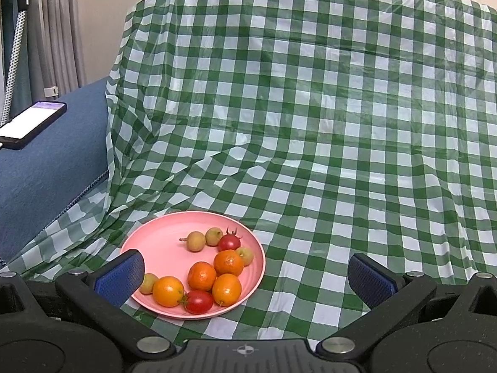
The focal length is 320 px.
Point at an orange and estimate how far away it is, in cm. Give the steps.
Location: (202, 275)
Edges: (188, 272), (214, 281)
Apparent size = √((214 − 188)² + (281 − 272)²) = 28 px
Physical size ≈ 3.4 cm
Depth = focal length × physical size ÷ apparent size = 320 × 3.4 ÷ 28 = 38.9 cm
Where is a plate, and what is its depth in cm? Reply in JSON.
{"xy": [162, 247], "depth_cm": 44.4}
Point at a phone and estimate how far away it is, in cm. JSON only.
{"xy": [27, 124], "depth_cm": 42.6}
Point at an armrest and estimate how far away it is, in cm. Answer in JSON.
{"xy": [31, 175], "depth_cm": 38.5}
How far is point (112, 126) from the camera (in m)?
0.57
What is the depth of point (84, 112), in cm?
53.0
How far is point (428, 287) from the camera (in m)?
0.08
